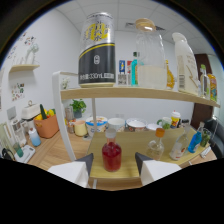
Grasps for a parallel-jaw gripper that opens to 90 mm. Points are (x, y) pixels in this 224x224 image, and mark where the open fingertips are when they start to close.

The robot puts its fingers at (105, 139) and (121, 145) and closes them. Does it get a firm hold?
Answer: Yes

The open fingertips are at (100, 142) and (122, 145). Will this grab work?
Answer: Yes

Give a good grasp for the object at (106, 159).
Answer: [[97, 146], [124, 147]]

